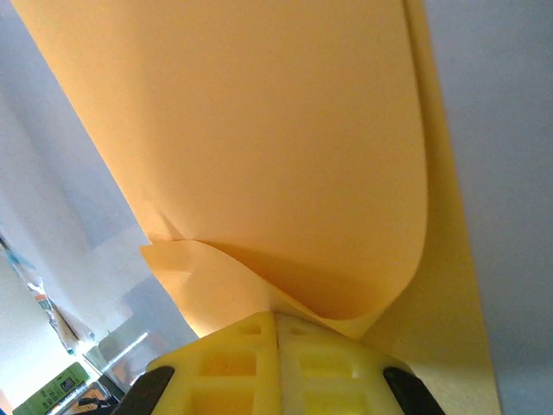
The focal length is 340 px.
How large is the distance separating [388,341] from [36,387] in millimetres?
780

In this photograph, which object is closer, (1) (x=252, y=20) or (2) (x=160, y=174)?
(1) (x=252, y=20)

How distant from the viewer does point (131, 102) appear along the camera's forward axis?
83 millimetres

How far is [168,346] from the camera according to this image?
18.6 cm

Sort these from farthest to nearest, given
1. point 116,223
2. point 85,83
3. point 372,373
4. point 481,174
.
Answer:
point 116,223
point 85,83
point 372,373
point 481,174

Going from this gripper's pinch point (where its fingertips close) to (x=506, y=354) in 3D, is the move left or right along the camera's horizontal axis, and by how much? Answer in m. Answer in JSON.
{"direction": "right", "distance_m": 0.035}

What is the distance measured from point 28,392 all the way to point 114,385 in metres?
0.285

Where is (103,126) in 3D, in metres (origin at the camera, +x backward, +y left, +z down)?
(-0.097, 0.049, -0.023)

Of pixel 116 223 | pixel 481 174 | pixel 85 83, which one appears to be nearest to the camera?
pixel 481 174

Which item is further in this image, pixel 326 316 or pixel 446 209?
pixel 326 316

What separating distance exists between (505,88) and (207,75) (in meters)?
0.048

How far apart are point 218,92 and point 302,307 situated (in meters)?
0.052

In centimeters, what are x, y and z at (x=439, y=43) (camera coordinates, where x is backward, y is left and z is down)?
(-3.7, -1.8, -1.8)

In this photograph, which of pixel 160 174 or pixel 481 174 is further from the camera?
pixel 160 174

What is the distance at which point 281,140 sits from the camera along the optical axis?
6.2cm

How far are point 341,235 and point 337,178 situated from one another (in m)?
0.012

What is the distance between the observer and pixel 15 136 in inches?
6.45

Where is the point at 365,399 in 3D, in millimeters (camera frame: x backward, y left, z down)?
(-58, -16, 33)

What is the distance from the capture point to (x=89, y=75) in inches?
3.45

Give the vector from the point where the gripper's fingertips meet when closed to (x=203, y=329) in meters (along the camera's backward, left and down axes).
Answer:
(-0.029, 0.027, 0.011)

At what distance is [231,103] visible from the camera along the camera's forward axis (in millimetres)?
64

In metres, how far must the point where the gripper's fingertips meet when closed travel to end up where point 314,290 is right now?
0.024

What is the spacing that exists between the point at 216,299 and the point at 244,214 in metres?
0.038

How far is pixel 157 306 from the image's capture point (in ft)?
0.519

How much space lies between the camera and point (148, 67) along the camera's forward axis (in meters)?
0.072

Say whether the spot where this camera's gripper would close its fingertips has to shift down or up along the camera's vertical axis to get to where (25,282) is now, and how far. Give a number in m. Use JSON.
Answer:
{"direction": "down", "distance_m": 0.077}

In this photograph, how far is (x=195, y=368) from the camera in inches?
2.50
